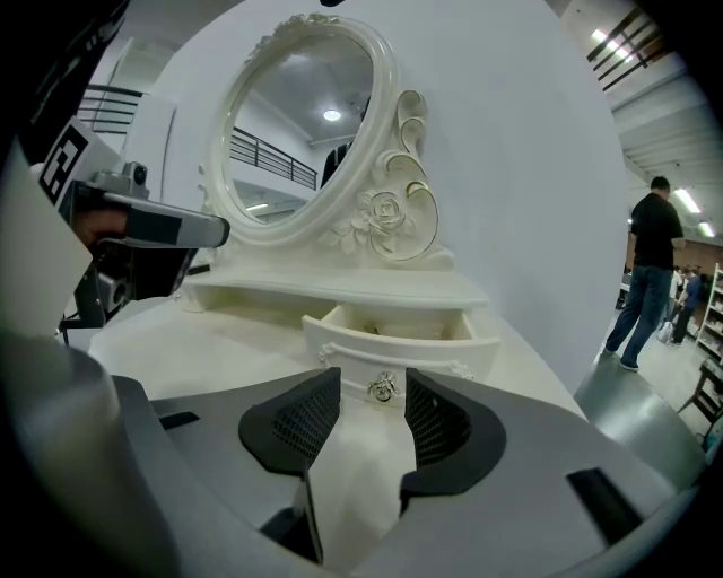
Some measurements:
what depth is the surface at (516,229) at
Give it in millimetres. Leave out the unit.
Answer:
230
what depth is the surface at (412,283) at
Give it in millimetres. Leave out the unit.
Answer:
211
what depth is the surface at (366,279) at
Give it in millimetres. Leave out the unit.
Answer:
238
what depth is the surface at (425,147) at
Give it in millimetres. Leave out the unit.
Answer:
222
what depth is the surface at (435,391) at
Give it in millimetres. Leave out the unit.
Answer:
75
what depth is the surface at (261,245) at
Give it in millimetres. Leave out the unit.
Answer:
331
